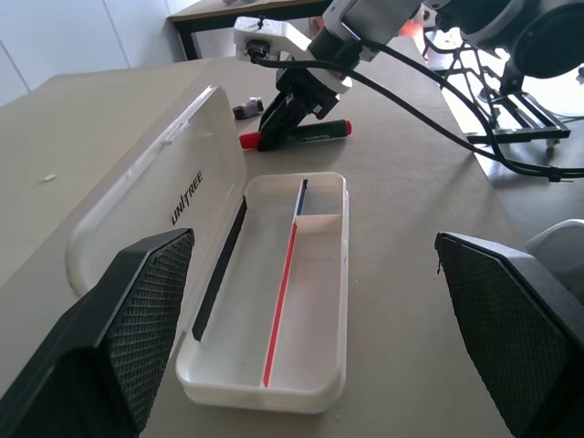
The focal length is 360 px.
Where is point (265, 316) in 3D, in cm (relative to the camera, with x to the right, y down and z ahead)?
(-1.6, 5.7, 21.6)

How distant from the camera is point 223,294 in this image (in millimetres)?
236

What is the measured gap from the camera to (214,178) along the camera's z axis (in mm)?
269

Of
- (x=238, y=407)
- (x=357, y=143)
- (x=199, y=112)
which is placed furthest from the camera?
(x=357, y=143)

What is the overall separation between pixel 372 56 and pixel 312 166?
11.7 centimetres

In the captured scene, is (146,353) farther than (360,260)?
No

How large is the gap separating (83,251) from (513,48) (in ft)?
1.076

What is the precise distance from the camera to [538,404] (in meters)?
0.062

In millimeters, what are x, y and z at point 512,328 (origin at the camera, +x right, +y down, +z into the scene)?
(42, 21, 68)

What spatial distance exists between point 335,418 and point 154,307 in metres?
0.127

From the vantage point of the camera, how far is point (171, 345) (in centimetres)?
8.4

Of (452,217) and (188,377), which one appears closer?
(188,377)

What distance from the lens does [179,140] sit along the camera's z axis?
21.3cm

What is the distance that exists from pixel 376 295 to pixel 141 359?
17.1 cm

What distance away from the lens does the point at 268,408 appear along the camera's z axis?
167 millimetres

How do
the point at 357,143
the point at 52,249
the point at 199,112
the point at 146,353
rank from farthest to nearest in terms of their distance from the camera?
the point at 357,143 → the point at 52,249 → the point at 199,112 → the point at 146,353

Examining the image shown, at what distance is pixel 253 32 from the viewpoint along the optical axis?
317 mm

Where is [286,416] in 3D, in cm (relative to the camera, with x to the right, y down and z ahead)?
(-0.2, 9.3, 16.9)

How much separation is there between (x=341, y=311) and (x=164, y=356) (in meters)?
0.129

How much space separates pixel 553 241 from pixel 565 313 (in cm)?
37.3

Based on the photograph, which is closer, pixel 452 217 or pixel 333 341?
pixel 333 341

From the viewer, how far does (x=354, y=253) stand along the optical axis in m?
0.250

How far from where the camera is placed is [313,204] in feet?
0.991
